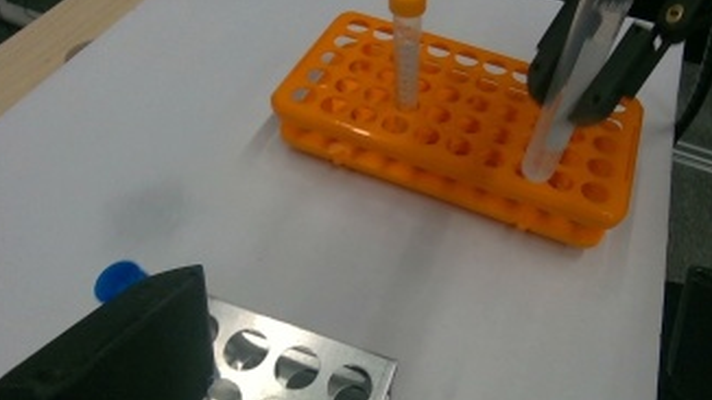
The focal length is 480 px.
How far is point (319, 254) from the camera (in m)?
0.313
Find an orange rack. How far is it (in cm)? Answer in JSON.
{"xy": [444, 149], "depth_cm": 30.5}
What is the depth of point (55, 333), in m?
0.274
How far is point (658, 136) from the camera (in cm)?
39.0
